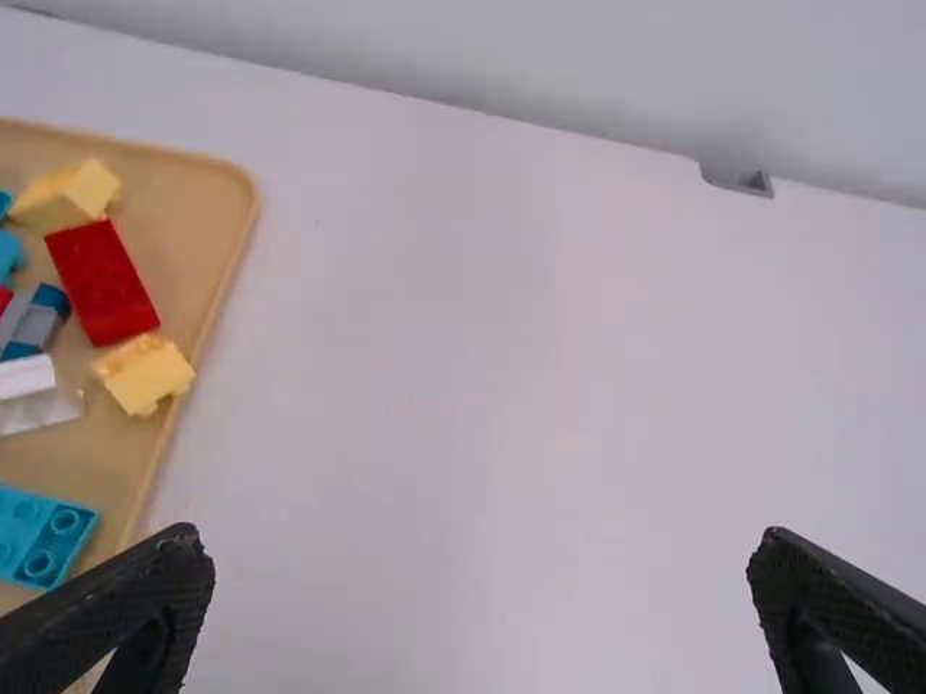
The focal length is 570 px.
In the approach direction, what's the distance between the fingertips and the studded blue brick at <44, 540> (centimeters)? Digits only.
9.3

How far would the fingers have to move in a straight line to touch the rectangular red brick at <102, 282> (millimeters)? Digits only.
270

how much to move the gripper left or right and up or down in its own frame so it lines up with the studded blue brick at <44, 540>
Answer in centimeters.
16.8 left and 8.9 down

